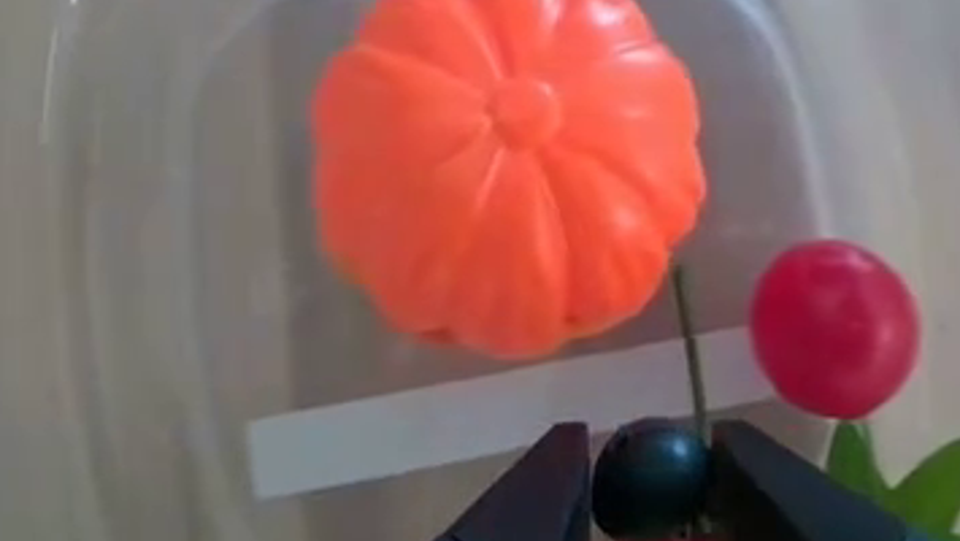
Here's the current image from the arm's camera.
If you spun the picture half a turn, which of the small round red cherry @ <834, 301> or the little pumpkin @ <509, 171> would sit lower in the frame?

the little pumpkin

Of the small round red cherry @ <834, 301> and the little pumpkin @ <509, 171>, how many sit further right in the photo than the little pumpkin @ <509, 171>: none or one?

one

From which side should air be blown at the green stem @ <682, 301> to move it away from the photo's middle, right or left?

left

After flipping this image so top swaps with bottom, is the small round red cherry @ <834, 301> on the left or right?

right

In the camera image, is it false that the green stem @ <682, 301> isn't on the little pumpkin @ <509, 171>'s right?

yes

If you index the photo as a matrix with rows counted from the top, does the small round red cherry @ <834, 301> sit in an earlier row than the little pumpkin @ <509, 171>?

no

